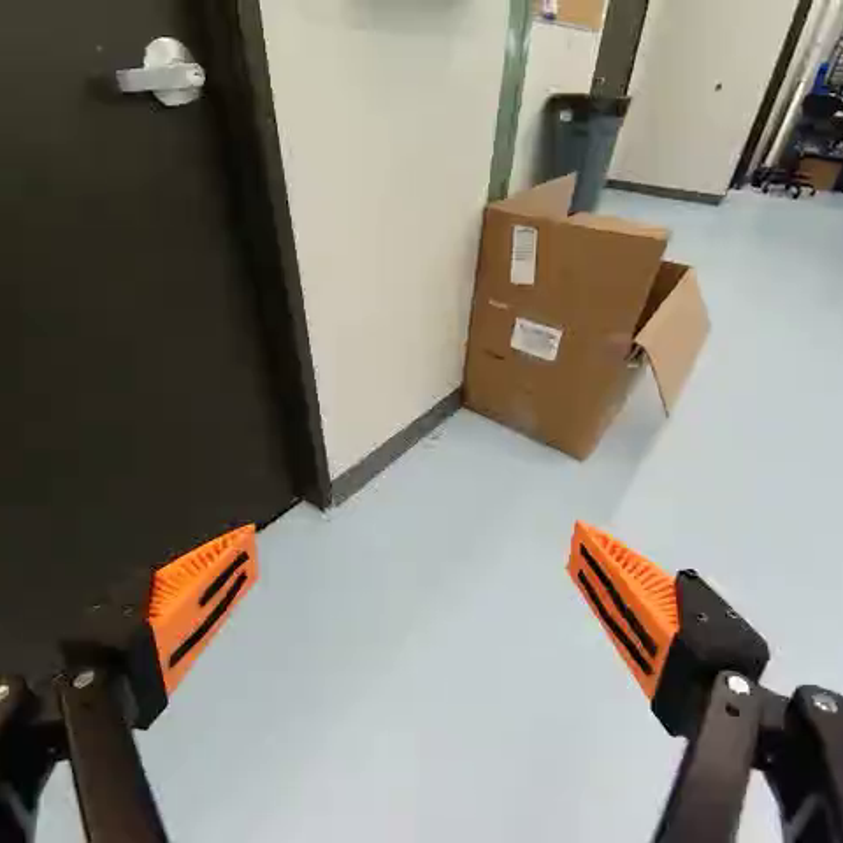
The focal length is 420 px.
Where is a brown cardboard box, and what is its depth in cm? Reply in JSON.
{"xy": [582, 306], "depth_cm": 112.5}
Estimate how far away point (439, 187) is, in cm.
99.3
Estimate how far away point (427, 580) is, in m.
1.071
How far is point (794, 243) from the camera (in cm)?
337.3
